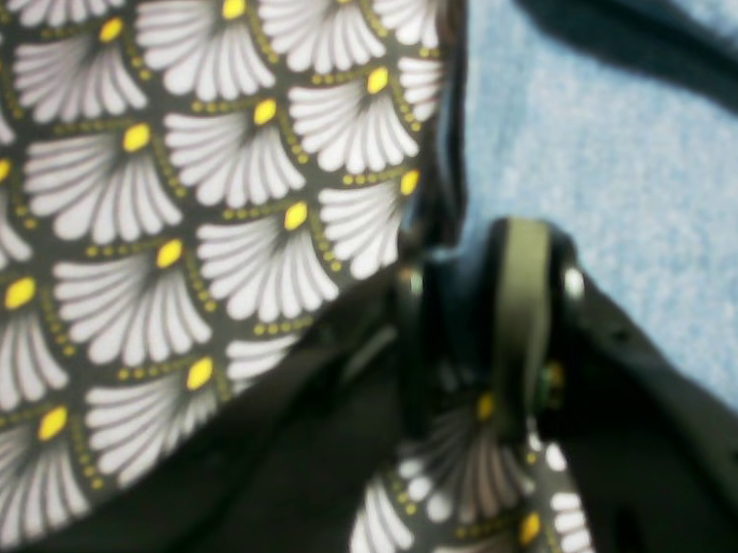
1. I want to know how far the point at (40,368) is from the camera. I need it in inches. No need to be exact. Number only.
5
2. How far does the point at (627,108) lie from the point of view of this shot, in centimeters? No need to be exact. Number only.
13
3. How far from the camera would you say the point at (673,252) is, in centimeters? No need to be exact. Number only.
11
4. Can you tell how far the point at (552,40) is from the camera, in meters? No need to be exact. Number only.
0.13
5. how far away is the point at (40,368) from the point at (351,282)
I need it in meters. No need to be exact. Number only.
0.07
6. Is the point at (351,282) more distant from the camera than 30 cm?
No.
